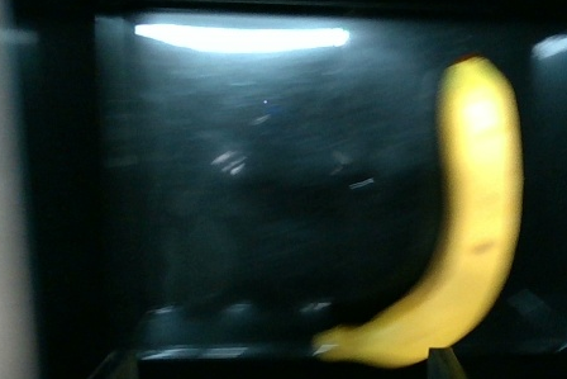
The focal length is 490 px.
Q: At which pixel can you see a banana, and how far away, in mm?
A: <473, 227>, 276 mm
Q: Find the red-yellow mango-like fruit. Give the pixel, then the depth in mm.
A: I can't see the red-yellow mango-like fruit here.
